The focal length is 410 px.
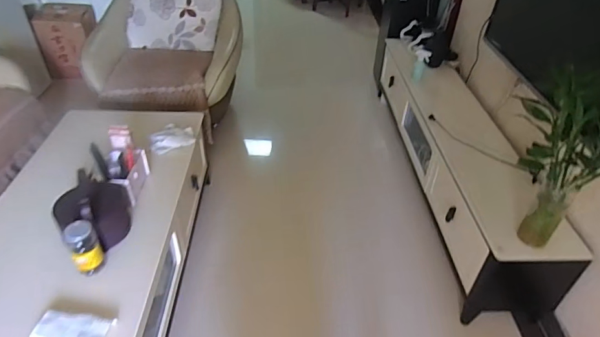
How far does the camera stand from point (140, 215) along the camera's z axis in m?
1.604

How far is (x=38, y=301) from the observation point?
150.2cm

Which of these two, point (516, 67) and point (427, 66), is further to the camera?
point (427, 66)

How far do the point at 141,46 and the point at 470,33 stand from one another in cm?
193.5

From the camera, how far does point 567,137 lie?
3.773 ft

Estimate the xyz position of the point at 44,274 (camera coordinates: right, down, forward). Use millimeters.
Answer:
(-960, 399, 1535)

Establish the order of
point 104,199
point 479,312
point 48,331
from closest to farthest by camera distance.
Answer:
point 48,331 → point 104,199 → point 479,312

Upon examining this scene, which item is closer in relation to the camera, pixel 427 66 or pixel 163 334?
pixel 163 334

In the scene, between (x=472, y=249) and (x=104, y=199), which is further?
(x=472, y=249)

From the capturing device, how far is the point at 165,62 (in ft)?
7.802

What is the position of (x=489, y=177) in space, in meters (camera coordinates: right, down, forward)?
(0.782, 0.036, 1.687)

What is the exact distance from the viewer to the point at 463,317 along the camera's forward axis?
1.634 meters

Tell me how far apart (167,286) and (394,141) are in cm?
175.3

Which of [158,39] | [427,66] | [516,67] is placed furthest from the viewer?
[158,39]

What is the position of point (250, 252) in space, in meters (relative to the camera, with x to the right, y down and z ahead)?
(-0.238, 0.406, 1.968)

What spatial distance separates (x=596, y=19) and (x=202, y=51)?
1.951 m

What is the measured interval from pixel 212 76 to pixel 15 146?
1032 millimetres

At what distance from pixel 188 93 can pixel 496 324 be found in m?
1.862

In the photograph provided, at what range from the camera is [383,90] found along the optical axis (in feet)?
9.396

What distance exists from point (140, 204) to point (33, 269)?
436mm

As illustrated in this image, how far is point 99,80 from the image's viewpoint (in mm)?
2428

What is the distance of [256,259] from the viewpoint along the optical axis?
6.332 feet

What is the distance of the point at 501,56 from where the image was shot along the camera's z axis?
6.409 feet
